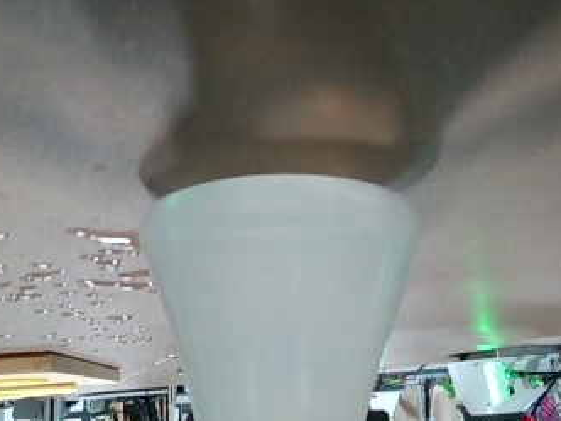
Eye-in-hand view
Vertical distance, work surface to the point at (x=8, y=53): 0.0 centimeters.
